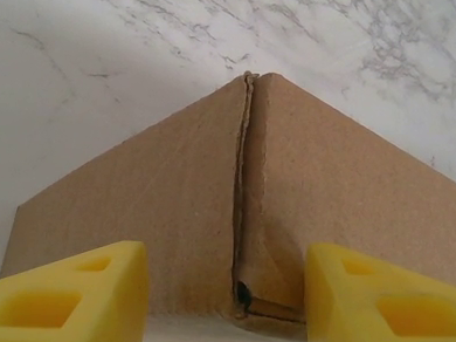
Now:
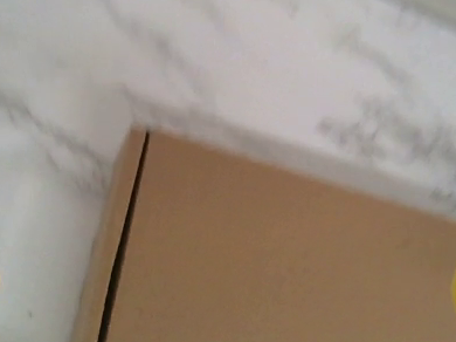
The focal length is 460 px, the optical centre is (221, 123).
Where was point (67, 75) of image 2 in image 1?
out of view
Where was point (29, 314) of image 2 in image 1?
out of view
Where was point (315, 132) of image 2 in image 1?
out of view
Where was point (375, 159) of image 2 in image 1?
out of view
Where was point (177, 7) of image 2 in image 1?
out of view
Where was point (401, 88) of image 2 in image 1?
out of view
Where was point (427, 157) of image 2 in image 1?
out of view
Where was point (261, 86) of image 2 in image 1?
out of view
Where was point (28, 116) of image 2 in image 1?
out of view
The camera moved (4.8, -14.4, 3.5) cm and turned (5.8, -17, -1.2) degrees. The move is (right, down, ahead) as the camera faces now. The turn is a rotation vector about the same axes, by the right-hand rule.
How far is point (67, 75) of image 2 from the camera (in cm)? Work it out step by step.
In image 1: out of view, so can't triangulate
Estimated depth: about 28.8 cm
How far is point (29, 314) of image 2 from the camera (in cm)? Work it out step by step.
In image 1: out of view, so can't triangulate
Estimated depth: about 23.1 cm
